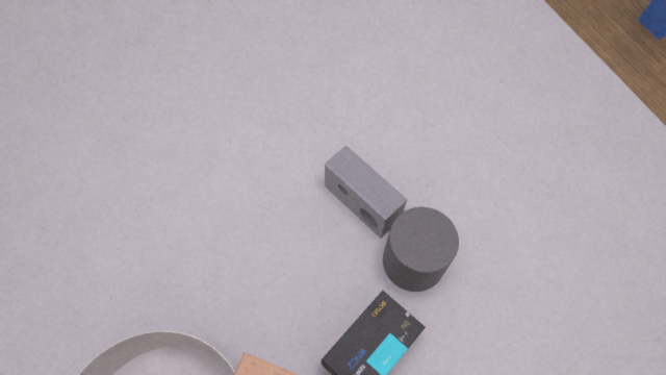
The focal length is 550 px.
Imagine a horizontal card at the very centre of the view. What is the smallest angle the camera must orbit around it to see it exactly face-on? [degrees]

Approx. 26°

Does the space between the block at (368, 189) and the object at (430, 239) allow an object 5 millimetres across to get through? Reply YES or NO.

YES

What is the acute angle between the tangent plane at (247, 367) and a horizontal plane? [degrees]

Approx. 0°

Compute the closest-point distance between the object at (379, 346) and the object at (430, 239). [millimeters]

Approx. 19 millimetres

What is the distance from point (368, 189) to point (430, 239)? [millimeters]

Approx. 72 millimetres

